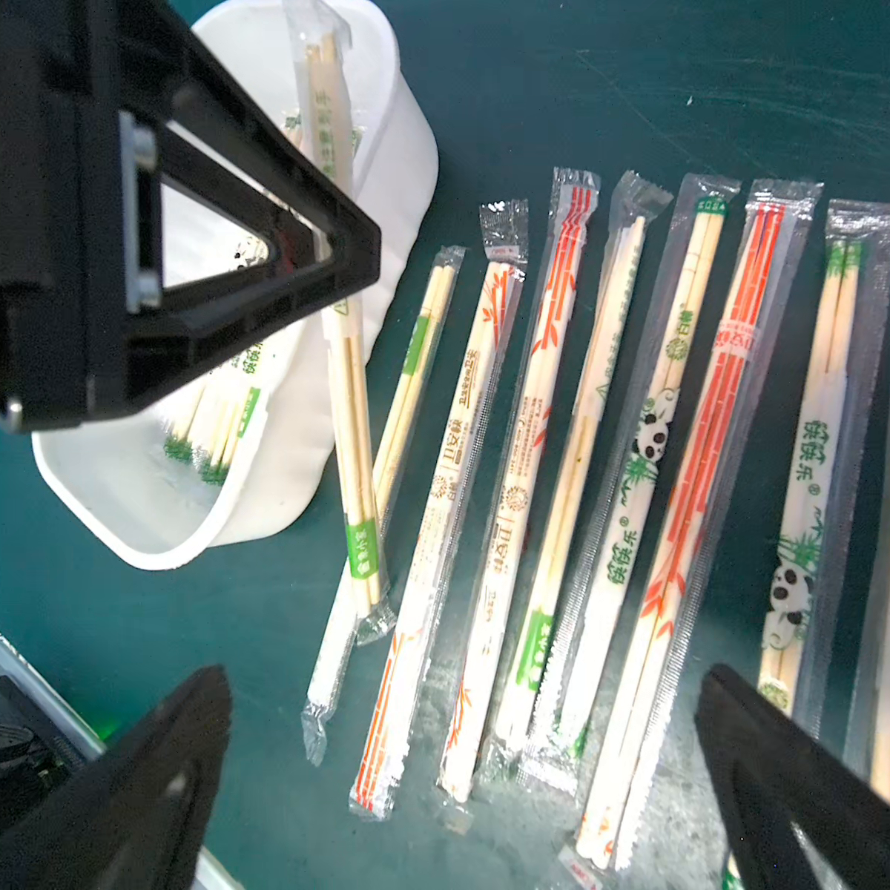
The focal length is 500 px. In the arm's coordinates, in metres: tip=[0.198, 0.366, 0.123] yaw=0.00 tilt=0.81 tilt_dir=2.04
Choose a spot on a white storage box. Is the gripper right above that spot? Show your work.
White storage box: at (134, 495)
Where the gripper would land: (577, 634)
Gap right in the picture ≈ -0.219 m
Gap up in the picture ≈ 0.054 m
Picture right, in the arm's axes = (cos(yaw), sin(yaw)) = (cos(0.00), sin(0.00)) = (1.000, 0.000)
Picture up, in the arm's axes = (-sin(yaw), cos(yaw)) = (0.000, 1.000)
Move = gap right · picture right + gap up · picture up = -0.219 · (1.000, 0.000) + 0.054 · (0.000, 1.000) = (-0.219, 0.054) m
New position = tip + move = (0.198, 0.366) + (-0.219, 0.054) = (-0.021, 0.420) m
Length of the move = √((-0.219)² + 0.054²) = 0.226 m
Lined up (within 0.02 m)? 0.226 ≥ 0.02, so no
